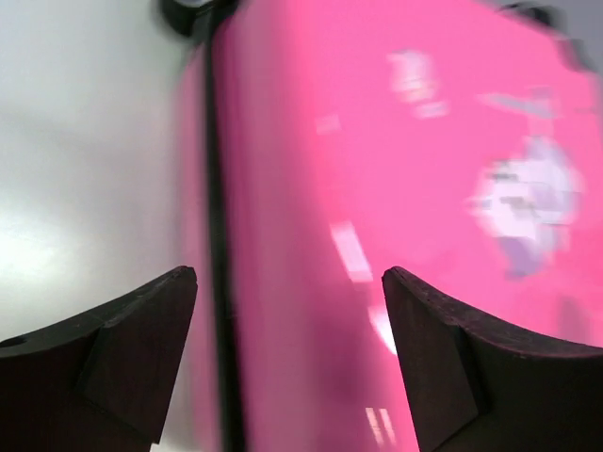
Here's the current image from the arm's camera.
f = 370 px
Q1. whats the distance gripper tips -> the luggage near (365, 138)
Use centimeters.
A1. 9.0

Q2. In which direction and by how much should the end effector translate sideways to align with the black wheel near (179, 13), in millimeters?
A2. left by 110

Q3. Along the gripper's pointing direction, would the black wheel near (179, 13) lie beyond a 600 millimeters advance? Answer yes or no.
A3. No.

